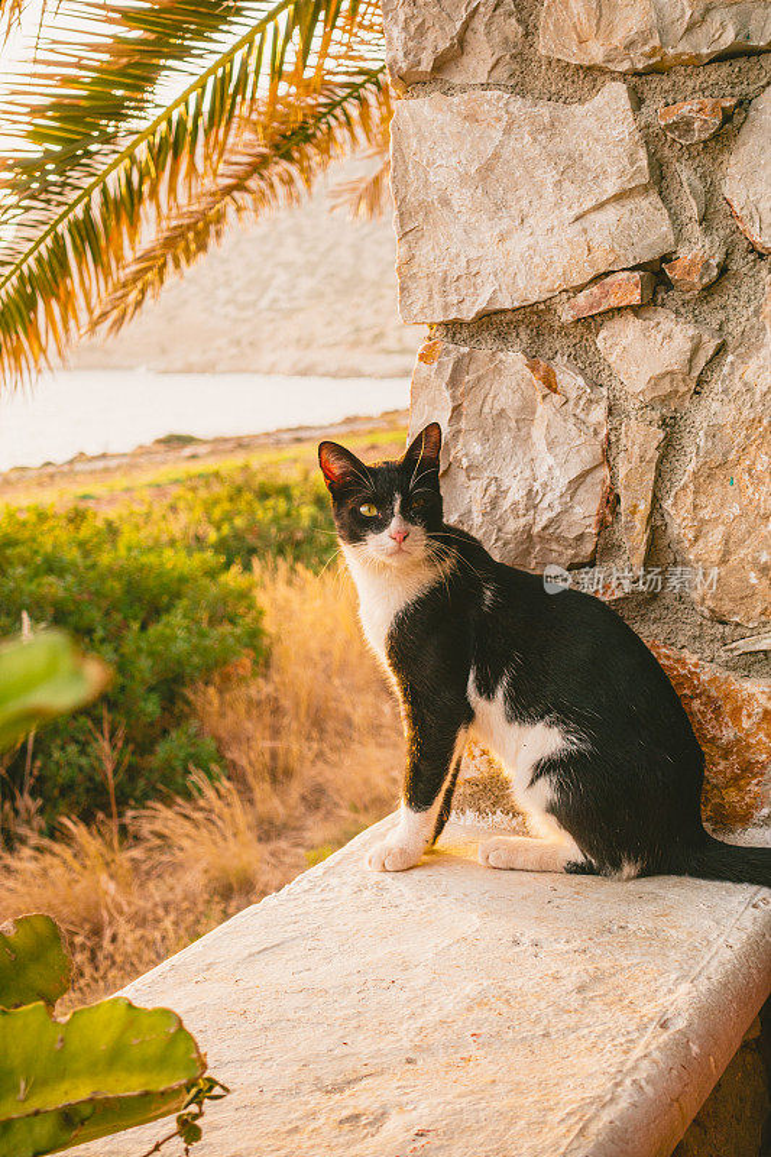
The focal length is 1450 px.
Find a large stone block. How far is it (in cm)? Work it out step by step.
Position in the image: (517, 200)
Edges: (395, 223), (650, 174)
Apparent span = sqrt((650 - 395)^2 + (223 - 174)^2) = 260 px
Physical span ≈ 24.1 cm
Depth = focal length * physical span / apparent span = 1450 * 24.1 / 260 = 134.4 cm
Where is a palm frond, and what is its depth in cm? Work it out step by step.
Position in the image: (255, 181)
Edges: (93, 323), (382, 74)
Apparent span = sqrt((382 - 93)^2 + (323 - 74)^2) = 381 px
Physical span ≈ 63.5 cm
Depth = focal length * physical span / apparent span = 1450 * 63.5 / 381 = 241.7 cm
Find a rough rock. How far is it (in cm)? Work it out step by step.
Position in the image: (731, 495)
Edges: (725, 619), (739, 350)
Apparent span = sqrt((739 - 725)^2 + (619 - 350)^2) = 269 px
Physical span ≈ 24.4 cm
Depth = focal length * physical span / apparent span = 1450 * 24.4 / 269 = 131.5 cm
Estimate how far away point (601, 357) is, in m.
1.366
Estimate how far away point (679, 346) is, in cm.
130.7
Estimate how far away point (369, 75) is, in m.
2.276
